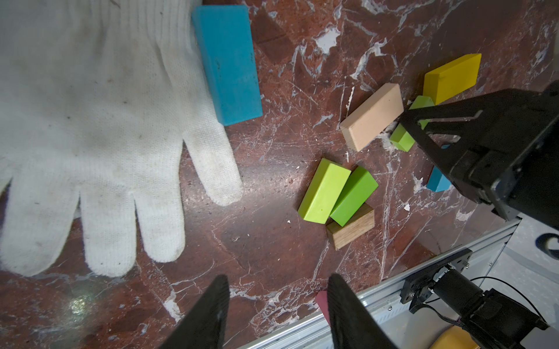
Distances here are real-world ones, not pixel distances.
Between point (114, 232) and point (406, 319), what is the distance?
24.38 inches

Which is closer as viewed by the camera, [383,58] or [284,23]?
[284,23]

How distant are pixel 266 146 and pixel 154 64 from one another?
0.294 ft

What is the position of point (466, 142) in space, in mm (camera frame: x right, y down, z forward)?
(139, -21, 144)

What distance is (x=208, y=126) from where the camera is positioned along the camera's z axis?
0.456 ft

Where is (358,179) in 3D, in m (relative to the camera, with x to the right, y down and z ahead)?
(0.084, 0.006, 0.205)

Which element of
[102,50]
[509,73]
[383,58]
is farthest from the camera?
[509,73]

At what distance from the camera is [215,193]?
0.521 feet

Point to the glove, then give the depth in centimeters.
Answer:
(91, 121), 11.2 centimeters

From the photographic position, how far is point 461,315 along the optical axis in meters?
0.368

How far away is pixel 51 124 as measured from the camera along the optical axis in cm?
10.2

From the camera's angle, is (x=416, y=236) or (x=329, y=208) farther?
(x=416, y=236)

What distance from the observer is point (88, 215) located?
131mm

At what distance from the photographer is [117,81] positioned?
110mm

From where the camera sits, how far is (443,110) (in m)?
0.170

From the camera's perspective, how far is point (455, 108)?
0.162 meters

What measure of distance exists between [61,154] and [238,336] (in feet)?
0.857

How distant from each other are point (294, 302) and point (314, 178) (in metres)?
0.180
